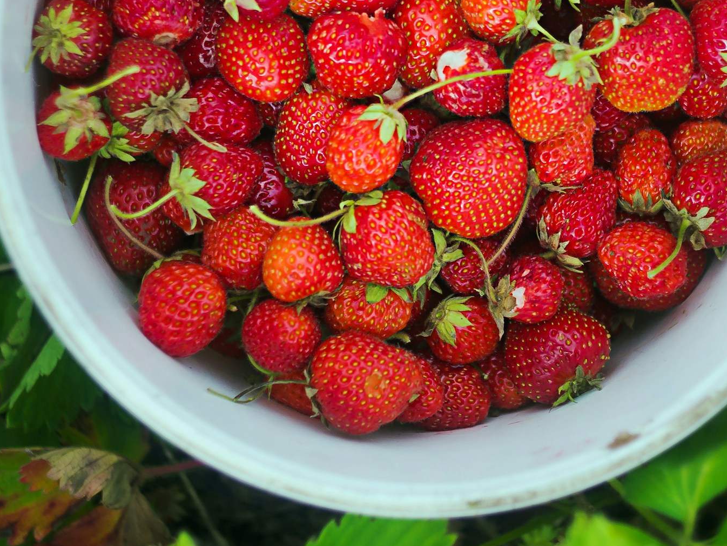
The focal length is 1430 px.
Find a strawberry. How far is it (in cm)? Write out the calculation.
Position in the image: (472, 177)
Edges: (460, 119), (483, 236)
Size in the image = sqrt((483 - 460)**2 + (236 - 119)**2) = 119 px
Actual size ~ 3.6 cm
Distance from the camera = focal length * actual size / size in the image = 1430 * 3.6 / 119 = 43.3 cm
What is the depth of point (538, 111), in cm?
43.1
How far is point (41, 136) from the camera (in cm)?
41.8
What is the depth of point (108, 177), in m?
0.438
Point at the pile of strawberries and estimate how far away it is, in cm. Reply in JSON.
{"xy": [406, 55], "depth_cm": 45.3}
